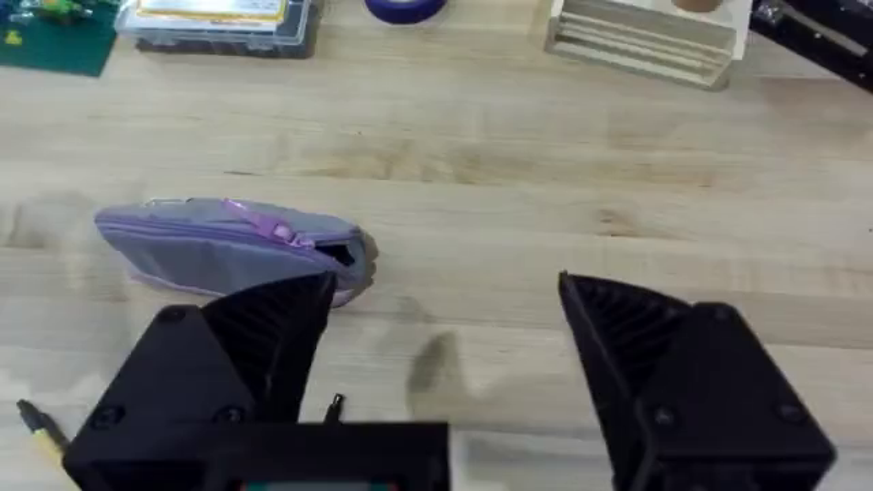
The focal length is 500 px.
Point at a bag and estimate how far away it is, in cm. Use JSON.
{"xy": [208, 246], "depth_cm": 38.0}
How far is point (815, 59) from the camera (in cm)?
51.4
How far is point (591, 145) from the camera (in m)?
0.497
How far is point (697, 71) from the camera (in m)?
0.506
